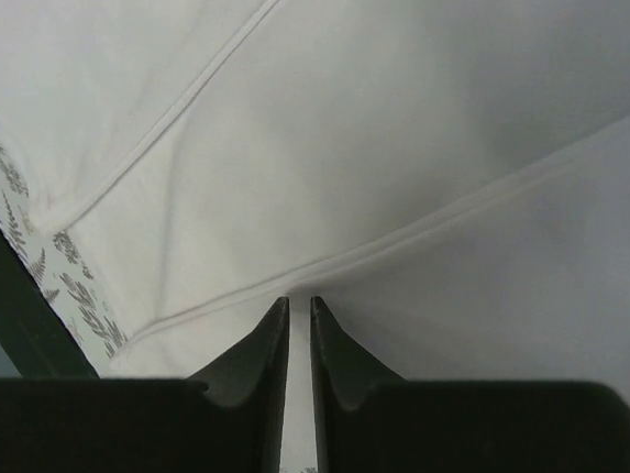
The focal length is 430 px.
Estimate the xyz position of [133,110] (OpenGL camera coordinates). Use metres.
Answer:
(-0.073, 0.050, -0.172)

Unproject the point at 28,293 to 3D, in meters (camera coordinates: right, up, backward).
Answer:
(-0.201, -0.040, -0.293)

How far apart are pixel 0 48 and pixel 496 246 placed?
0.780 feet

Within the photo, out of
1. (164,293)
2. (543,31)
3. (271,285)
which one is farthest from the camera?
(164,293)

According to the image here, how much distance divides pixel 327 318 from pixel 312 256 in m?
0.03

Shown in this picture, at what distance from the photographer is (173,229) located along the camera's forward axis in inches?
7.28

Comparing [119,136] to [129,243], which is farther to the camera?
[129,243]

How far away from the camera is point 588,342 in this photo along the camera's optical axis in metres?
0.11

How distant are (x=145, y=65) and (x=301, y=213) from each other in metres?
0.08

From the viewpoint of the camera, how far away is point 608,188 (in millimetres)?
100

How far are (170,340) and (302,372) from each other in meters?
0.08

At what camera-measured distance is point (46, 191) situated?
0.23 meters

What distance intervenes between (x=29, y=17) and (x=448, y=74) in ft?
0.60

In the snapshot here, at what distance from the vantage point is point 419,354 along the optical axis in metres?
0.14

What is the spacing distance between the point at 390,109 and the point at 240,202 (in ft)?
0.22

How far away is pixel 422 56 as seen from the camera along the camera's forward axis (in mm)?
110

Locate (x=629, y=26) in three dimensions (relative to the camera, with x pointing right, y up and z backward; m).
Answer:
(0.063, 0.042, -0.089)

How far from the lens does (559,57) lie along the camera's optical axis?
96 mm

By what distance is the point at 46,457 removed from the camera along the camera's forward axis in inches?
1.15

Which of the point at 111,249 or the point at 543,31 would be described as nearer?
the point at 543,31

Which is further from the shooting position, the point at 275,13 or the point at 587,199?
the point at 275,13

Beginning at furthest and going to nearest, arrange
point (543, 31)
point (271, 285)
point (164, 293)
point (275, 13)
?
point (164, 293) → point (271, 285) → point (275, 13) → point (543, 31)

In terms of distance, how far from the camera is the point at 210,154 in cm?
15.9
